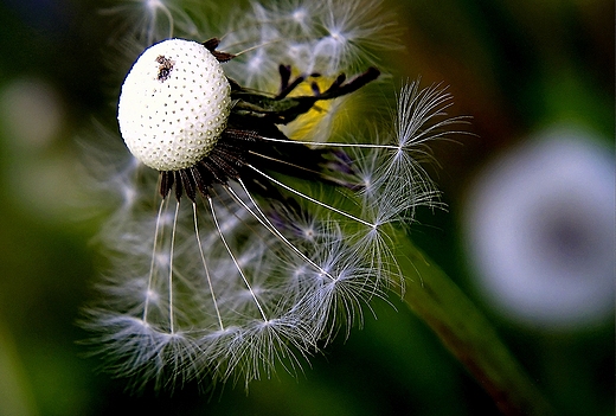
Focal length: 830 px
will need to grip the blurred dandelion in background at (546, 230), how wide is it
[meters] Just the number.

0.039

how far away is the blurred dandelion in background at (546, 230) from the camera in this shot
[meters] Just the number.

0.160

